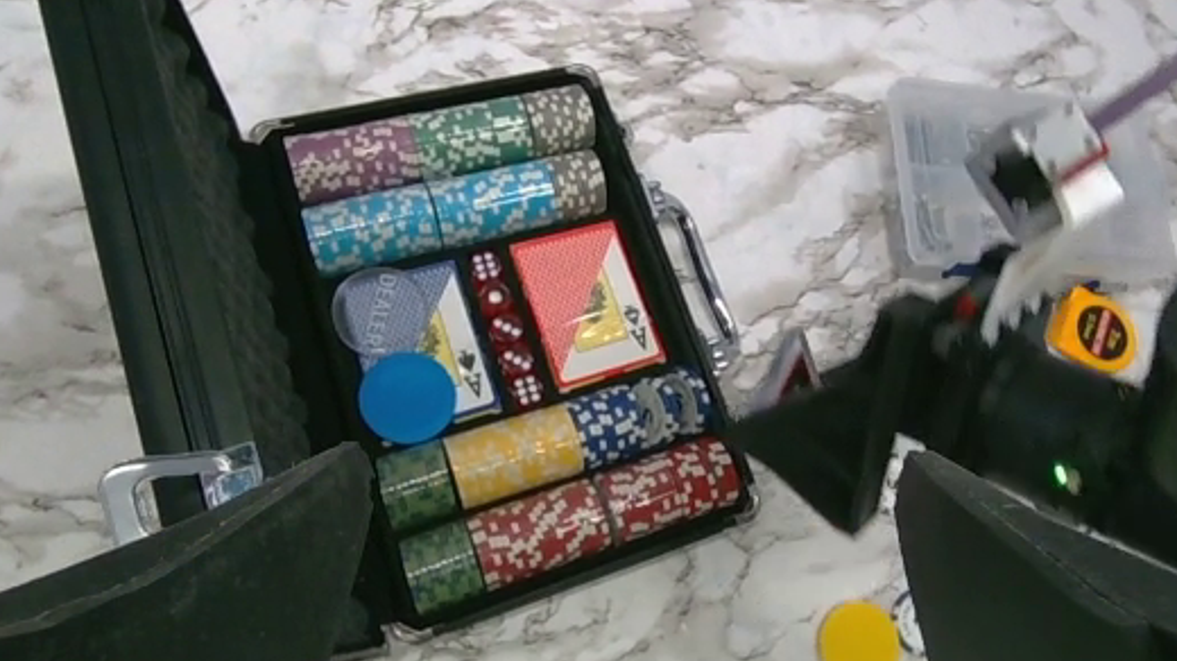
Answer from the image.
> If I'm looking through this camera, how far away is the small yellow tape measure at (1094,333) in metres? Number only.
0.605
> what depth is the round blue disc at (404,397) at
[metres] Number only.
0.467
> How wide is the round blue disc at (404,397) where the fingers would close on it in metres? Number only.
0.050
